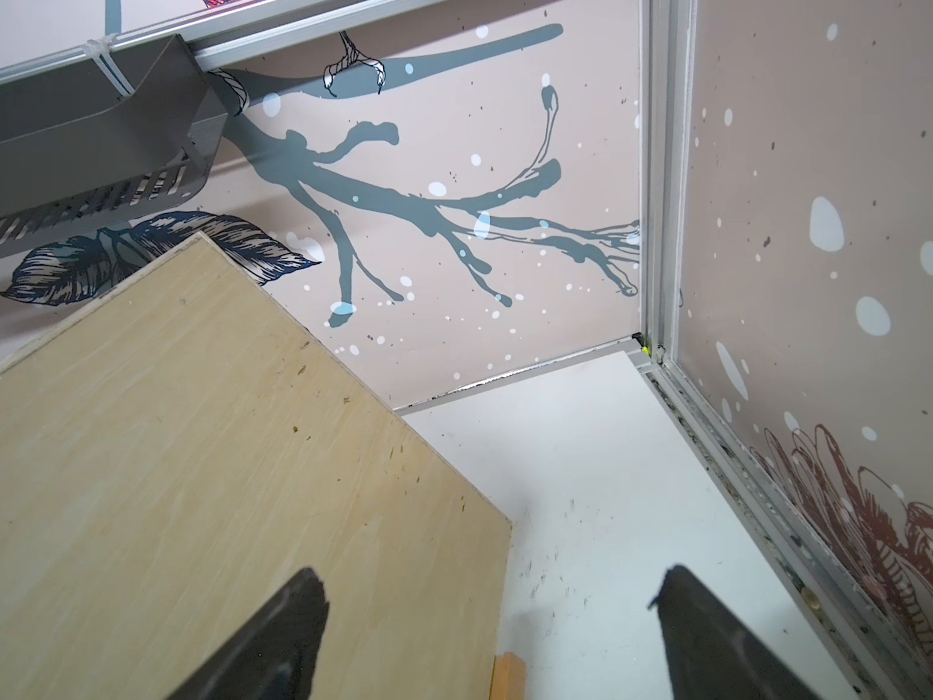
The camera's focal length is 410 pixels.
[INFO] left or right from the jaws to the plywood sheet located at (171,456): left
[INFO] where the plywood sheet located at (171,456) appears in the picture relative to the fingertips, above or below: above
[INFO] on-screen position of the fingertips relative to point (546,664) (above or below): above
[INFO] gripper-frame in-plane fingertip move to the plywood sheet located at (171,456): 13.9 centimetres left; 2.6 centimetres down
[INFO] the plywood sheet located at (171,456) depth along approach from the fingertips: 7.4 centimetres
